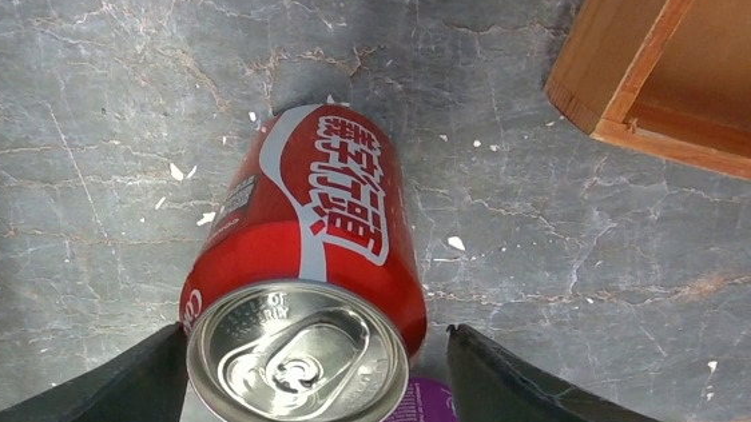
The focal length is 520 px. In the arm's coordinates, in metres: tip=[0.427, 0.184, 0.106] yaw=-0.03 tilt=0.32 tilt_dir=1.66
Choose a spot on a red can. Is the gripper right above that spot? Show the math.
Red can: pixel (304, 295)
Spot straight below the gripper: (316, 342)
Offset right in the image ≈ -0.002 m
Offset up in the image ≈ 0.032 m
Image right, in the arm's axes = (cos(yaw), sin(yaw)) = (cos(-0.03), sin(-0.03)) = (1.000, -0.030)
Image up, in the arm's axes = (-sin(yaw), cos(yaw)) = (0.030, 1.000)
Move = offset right × image right + offset up × image up = -0.002 × (1.000, -0.030) + 0.032 × (0.030, 1.000) = (-0.001, 0.032) m
Target = tip + move = (0.427, 0.184) + (-0.001, 0.032) = (0.426, 0.216) m
Distance to move = √((-0.001)² + 0.032²) = 0.032 m
Lined up (within 0.02 m)? 0.032 ≥ 0.02, so no
